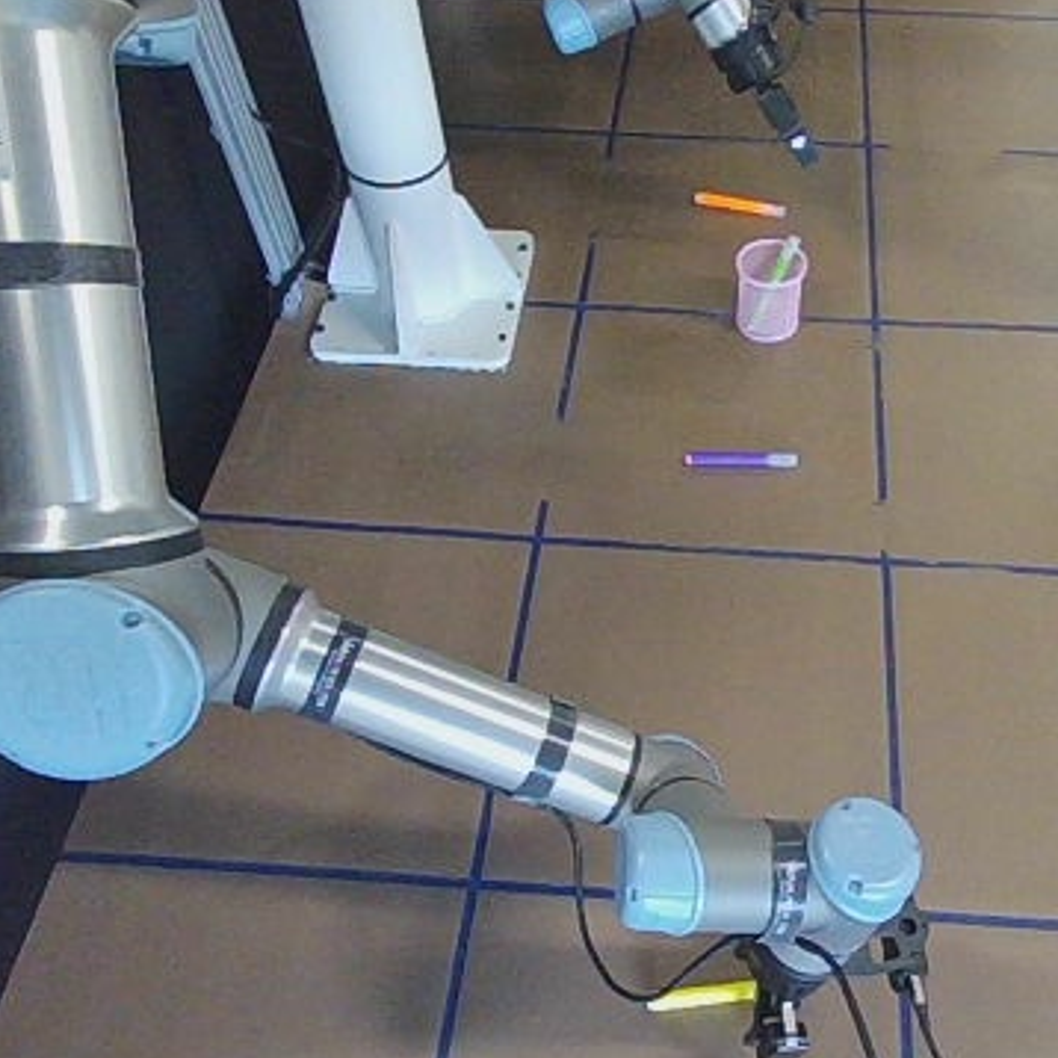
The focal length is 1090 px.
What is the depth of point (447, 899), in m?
1.013
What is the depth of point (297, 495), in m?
1.294
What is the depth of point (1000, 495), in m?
1.296
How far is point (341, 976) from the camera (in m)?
0.978
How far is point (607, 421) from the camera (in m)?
1.357
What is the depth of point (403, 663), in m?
0.773
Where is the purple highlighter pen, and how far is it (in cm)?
(693, 459), 131.8 cm
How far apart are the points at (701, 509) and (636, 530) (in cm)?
8.1
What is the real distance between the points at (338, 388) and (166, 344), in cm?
21.4
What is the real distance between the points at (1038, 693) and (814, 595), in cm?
25.7
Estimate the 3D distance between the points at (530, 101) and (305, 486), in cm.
83.6
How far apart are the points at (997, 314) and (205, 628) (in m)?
1.164
